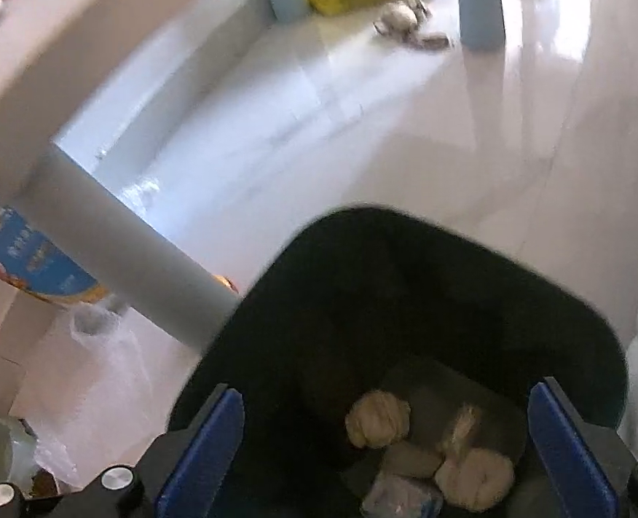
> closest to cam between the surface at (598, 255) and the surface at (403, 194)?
surface at (598, 255)
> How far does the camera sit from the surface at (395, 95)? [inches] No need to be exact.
28
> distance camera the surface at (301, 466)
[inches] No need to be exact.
15
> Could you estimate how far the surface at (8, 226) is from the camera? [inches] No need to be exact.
20
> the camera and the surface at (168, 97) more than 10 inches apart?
yes
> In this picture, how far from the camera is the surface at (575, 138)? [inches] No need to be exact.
22
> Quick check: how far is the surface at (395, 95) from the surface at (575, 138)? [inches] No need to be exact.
12
